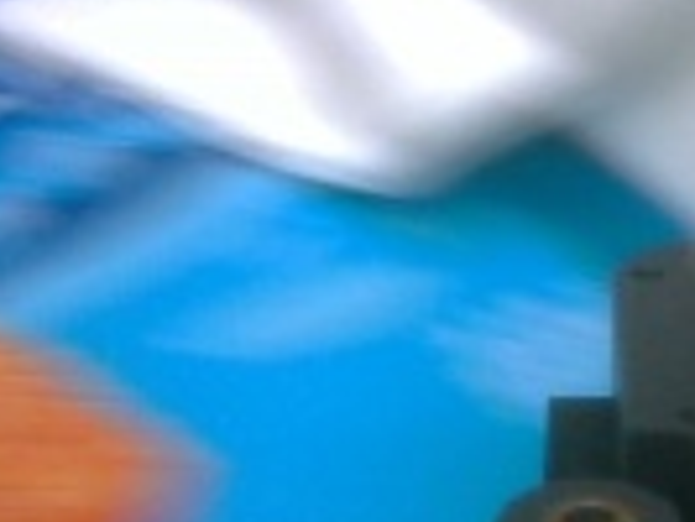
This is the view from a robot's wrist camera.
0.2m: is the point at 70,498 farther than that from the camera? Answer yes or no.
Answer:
no
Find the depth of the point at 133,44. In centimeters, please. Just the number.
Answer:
20
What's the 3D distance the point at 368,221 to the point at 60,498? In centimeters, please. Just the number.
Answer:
5
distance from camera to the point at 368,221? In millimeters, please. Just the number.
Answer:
164
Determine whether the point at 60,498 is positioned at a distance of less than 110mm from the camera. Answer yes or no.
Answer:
no
